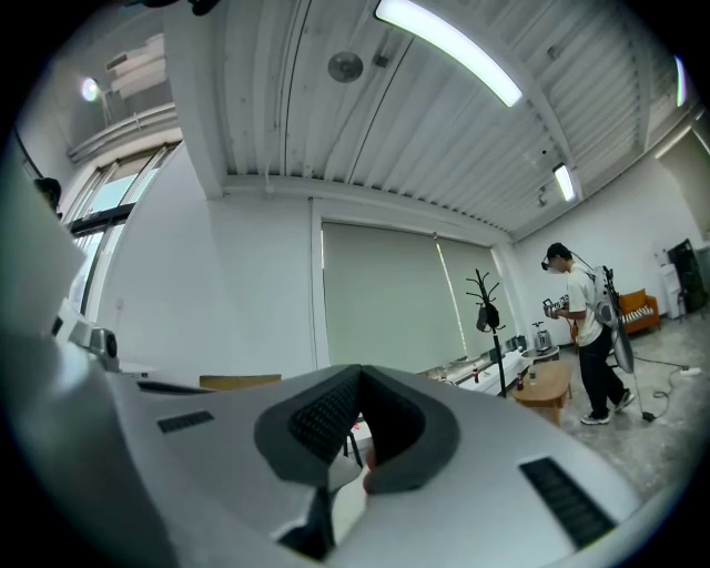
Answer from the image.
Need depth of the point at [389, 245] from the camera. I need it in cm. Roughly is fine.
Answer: 210 cm
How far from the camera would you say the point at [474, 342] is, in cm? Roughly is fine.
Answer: 206 cm
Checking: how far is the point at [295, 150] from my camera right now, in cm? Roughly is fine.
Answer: 136 cm
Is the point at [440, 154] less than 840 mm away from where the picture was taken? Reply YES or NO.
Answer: NO
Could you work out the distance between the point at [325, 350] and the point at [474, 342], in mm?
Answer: 2078 mm
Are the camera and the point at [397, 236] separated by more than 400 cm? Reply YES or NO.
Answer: NO
